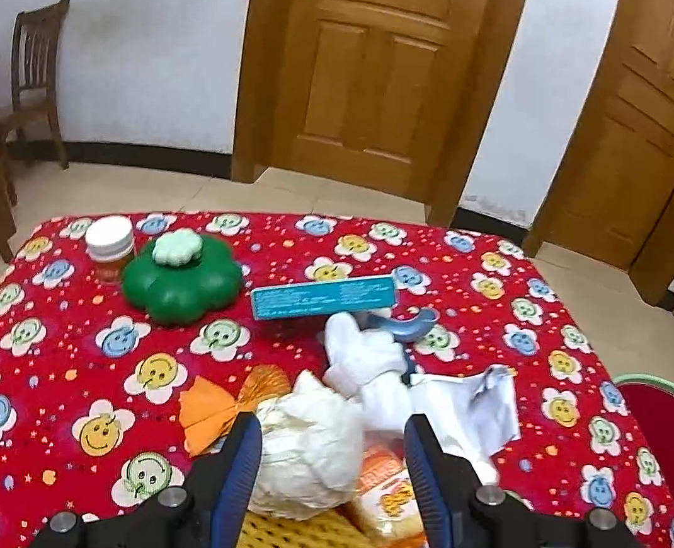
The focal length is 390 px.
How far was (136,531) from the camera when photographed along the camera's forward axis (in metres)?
0.06

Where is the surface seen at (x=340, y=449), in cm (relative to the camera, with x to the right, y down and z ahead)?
(0.1, 6.1, 12.6)

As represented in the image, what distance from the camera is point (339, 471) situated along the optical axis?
0.12 m

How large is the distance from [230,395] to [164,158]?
1.70 m

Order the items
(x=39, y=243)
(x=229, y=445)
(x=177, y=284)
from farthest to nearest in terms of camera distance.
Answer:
(x=39, y=243) → (x=177, y=284) → (x=229, y=445)

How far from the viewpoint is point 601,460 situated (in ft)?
0.70

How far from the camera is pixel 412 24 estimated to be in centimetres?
134.3

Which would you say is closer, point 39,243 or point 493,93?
point 39,243

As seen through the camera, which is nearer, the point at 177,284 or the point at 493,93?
the point at 177,284

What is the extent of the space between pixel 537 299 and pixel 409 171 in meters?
1.45

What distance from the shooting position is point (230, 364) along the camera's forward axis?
23.9 centimetres

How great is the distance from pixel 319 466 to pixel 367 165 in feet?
5.65

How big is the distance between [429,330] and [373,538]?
0.16 metres

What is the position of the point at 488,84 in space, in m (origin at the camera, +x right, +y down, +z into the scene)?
(0.560, -0.730, 1.259)

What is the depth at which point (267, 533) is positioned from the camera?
14.4 centimetres

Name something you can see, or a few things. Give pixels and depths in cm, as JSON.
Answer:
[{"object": "orange snack packet", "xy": [387, 506], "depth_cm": 15.8}, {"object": "white cloth", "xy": [368, 367], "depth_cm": 19.4}, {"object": "white-lidded jar", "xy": [111, 247], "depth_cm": 25.9}, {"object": "orange wrapper", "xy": [210, 411], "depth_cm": 19.7}, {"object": "teal box", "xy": [324, 297], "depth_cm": 23.2}, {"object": "green flower-shaped container", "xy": [182, 285], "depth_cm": 25.8}]

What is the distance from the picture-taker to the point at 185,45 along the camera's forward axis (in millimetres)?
1310

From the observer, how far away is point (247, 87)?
1.40m
